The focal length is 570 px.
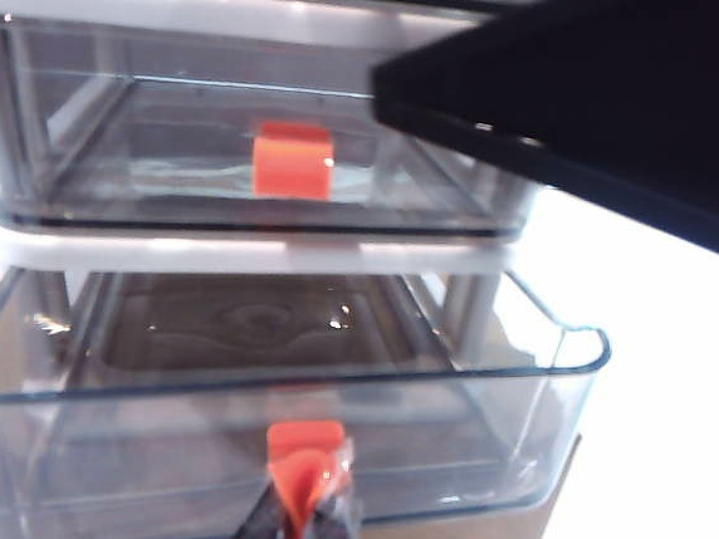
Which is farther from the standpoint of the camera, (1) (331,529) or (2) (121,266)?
(2) (121,266)

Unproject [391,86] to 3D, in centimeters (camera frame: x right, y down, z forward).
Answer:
(0.6, -3.7, 11.4)

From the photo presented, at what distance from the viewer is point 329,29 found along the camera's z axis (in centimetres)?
10.8

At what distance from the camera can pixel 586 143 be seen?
0.301ft

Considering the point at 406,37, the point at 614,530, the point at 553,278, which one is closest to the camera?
the point at 406,37

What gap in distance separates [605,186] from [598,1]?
1.07 inches

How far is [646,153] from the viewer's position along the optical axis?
0.286 feet

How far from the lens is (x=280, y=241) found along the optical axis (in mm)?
126

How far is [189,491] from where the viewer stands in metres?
0.127

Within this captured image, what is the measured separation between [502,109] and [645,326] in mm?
398

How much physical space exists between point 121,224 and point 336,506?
0.256ft

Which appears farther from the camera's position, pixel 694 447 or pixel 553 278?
pixel 553 278

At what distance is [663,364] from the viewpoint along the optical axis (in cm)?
39.2

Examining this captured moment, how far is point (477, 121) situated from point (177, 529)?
109 millimetres

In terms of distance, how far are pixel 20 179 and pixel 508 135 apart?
9.8 centimetres

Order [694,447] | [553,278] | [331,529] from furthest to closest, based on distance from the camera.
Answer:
[553,278] > [694,447] > [331,529]

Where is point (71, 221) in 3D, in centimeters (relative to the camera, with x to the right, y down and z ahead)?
(-6.2, -1.0, 12.3)

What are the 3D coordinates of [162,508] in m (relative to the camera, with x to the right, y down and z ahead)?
(-0.044, 0.053, 0.127)

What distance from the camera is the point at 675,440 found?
321 millimetres

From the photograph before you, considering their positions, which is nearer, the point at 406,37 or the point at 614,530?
the point at 406,37

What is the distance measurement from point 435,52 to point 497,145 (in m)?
0.023

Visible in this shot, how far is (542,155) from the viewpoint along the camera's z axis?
9.2cm

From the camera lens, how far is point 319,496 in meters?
0.090
